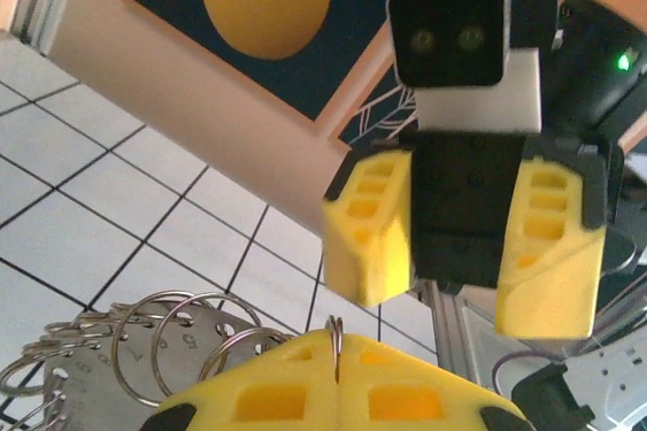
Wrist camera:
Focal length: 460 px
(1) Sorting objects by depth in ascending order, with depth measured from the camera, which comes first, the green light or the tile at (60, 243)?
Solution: The green light
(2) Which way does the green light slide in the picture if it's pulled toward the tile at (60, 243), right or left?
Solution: Left
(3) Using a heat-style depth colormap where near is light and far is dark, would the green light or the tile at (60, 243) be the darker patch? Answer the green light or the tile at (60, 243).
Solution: The tile
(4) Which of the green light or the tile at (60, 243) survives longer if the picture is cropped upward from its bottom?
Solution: The green light
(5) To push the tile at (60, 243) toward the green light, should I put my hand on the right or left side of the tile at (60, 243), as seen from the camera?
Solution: Left
